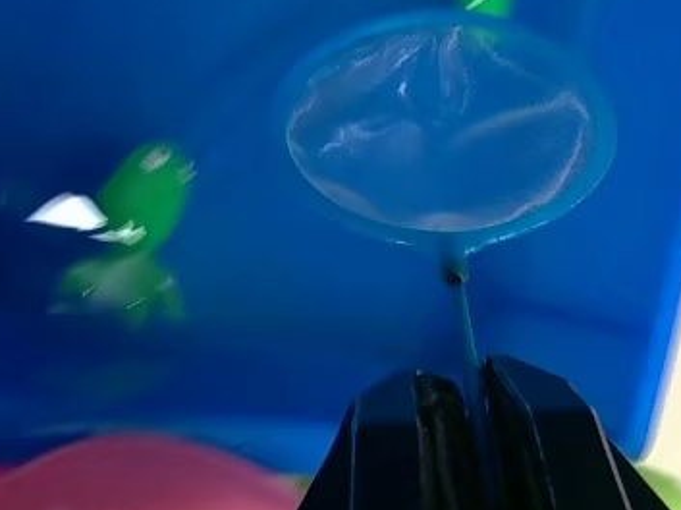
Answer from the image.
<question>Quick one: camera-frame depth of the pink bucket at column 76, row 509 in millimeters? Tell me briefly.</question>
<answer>It's roughly 96 mm from the lens.</answer>
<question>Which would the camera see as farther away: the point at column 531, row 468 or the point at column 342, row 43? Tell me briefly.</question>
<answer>The point at column 342, row 43, I'd say.</answer>
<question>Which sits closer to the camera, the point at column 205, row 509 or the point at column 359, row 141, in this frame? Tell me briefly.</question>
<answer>the point at column 205, row 509</answer>
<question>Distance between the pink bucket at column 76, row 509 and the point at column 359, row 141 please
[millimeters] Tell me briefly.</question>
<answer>About 103 mm.</answer>
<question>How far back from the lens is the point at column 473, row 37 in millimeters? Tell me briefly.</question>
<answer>Approximately 180 mm.</answer>
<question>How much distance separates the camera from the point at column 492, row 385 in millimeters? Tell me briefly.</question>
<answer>The depth is 82 mm.</answer>
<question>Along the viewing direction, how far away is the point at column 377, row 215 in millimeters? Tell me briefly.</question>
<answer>About 162 mm from the camera.</answer>
